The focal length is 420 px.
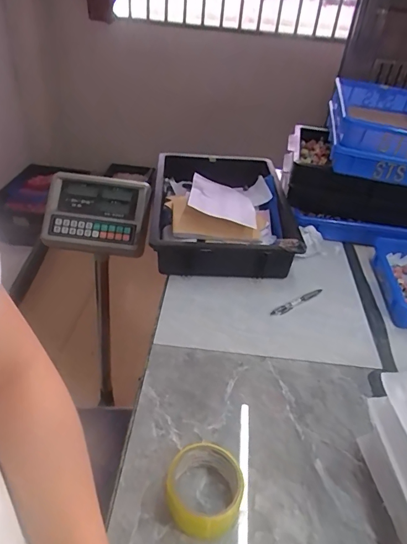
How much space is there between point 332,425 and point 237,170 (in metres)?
0.735

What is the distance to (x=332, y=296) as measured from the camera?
0.852 m

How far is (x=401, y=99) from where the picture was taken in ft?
3.360

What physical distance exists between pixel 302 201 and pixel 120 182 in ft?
1.399

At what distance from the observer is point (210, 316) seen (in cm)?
79.4

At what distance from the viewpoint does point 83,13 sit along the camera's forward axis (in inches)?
82.44

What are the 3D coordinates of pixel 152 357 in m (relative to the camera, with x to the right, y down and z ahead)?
(-0.085, 0.143, 0.703)

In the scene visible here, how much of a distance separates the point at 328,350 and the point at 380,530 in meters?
0.289

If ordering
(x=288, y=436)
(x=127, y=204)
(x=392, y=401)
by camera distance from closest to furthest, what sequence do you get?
(x=392, y=401) → (x=288, y=436) → (x=127, y=204)

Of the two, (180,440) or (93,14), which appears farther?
(93,14)

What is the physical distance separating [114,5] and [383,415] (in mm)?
2275

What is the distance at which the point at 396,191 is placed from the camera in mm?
919

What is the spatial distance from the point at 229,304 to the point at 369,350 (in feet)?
0.886

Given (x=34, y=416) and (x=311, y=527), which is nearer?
(x=34, y=416)

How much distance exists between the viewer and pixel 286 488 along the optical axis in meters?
0.548

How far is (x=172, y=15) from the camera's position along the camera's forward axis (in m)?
2.008

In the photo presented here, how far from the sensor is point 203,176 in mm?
1073

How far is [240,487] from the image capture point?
49.6 centimetres

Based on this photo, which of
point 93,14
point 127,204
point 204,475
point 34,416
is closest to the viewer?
point 34,416

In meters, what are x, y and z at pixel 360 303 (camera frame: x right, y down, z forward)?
(0.312, 0.062, 0.834)

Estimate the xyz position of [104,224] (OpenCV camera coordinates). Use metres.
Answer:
(-0.226, -0.108, 0.962)

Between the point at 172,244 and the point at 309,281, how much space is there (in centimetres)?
30.9

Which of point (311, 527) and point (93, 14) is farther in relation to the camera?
point (93, 14)
